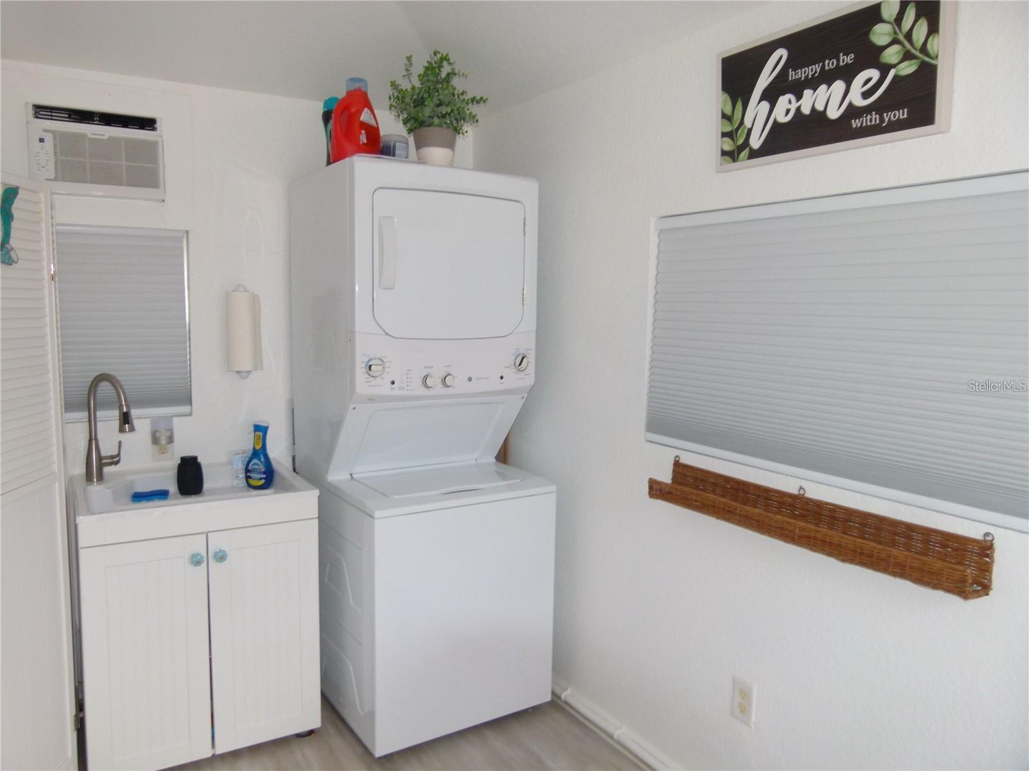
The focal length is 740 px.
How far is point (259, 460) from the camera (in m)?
2.47
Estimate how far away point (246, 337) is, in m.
2.66
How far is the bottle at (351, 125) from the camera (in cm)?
246.0
